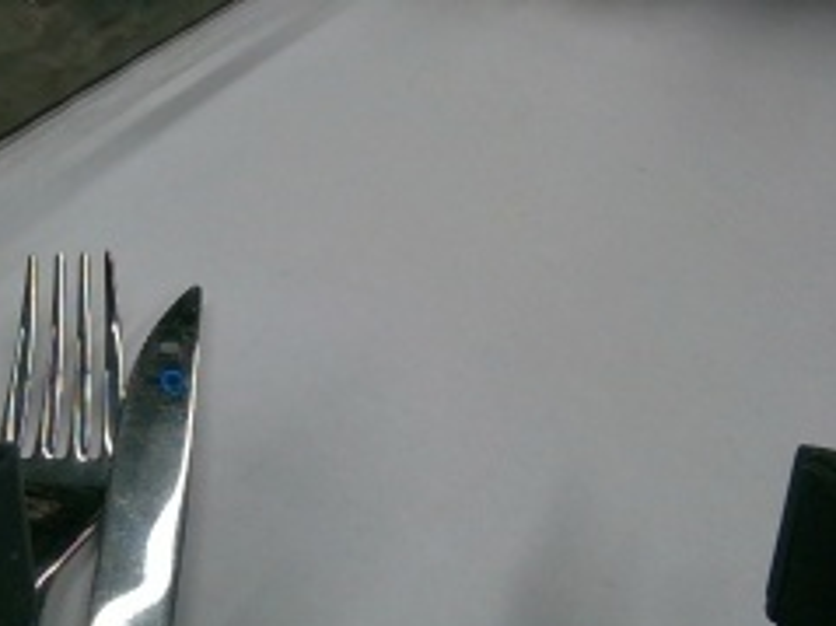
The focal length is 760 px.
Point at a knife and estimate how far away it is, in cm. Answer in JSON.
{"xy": [148, 508], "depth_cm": 13.9}
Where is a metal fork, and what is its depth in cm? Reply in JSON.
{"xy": [64, 351], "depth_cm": 16.4}
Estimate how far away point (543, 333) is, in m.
0.184
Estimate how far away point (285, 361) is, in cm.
17.0
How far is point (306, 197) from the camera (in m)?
0.207
